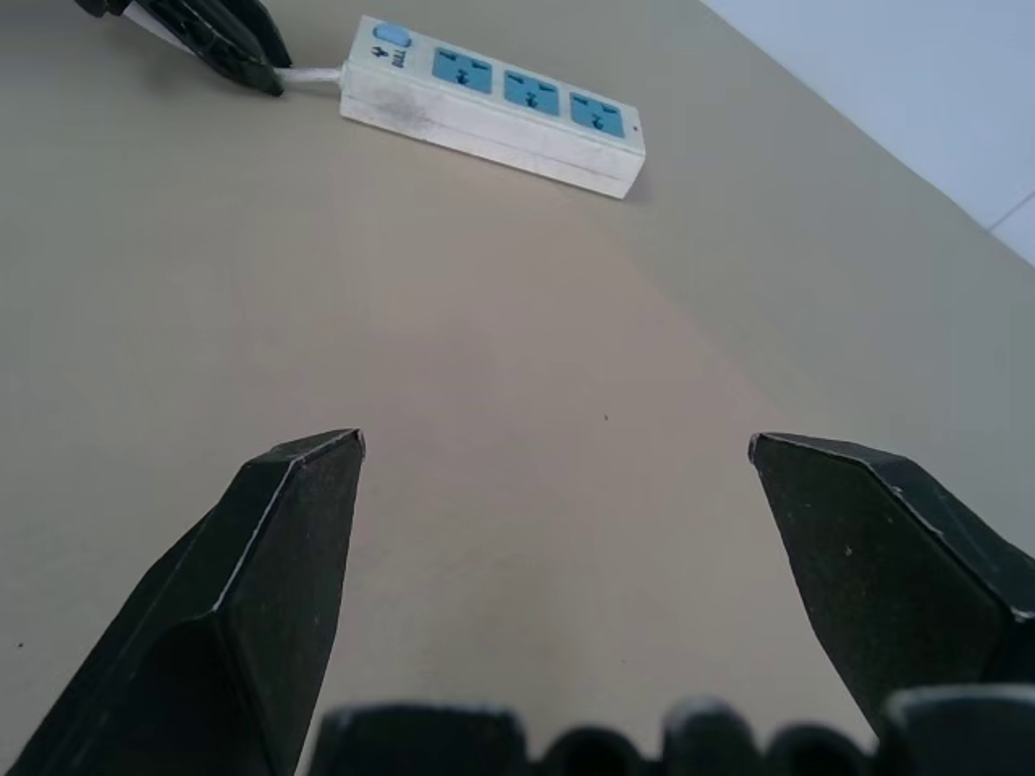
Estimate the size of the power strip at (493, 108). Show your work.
Physical span ≈ 17.8 cm
Endpoints: (346, 63), (645, 155)
Span in the image = √((645 - 346)² + (155 - 63)²) = 313 px
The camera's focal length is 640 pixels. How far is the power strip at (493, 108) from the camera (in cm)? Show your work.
Depth = focal length · physical span / span in the image = 640 · 17.8 / 313 = 36.4 cm
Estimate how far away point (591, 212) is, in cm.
40.8
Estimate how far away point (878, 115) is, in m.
0.58
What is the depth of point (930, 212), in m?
0.61
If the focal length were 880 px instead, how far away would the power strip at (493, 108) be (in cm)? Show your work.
Depth = focal length · physical span / span in the image = 880 · 17.8 / 313 = 50.0 cm
